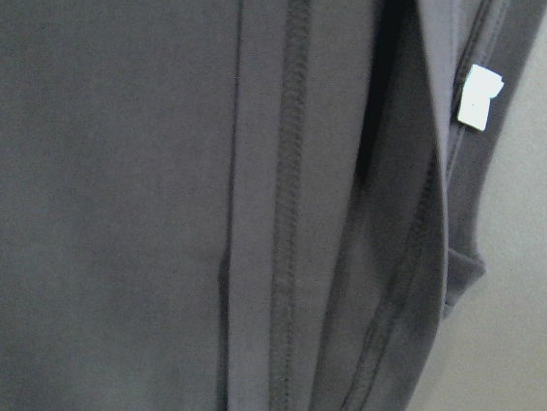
What's the distance to the tag @ column 478, row 97 from the camera position in cm? Reply in plain English.

Maybe 14.7 centimeters.

What's the camera depth reading for the point at column 153, row 385 in cm? Reply in plain English.

About 15.0 centimeters from the camera.

is the camera less than 6 centimeters away from the point at column 61, row 72

No.

What depth would a depth sensor at the camera report for the point at column 6, row 262 in cm? Reply in plain English.

It's roughly 13.3 centimeters from the lens.

